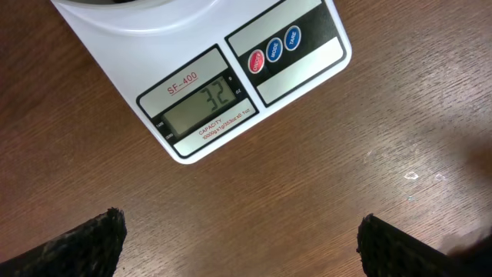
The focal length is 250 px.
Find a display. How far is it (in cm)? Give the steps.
Pixel: (214, 97)
Opposite edges: (169, 126), (229, 88)
Span in the image = √((229 − 169)² + (126 − 88)²) = 71 px
Real span ≈ 5.1 cm
Distance = focal length × real span / span in the image = 250 × 5.1 / 71 = 18.0 cm
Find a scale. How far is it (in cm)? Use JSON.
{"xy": [207, 61], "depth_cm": 16.7}
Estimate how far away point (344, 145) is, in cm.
20.9
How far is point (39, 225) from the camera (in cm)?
21.4
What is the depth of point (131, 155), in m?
0.203
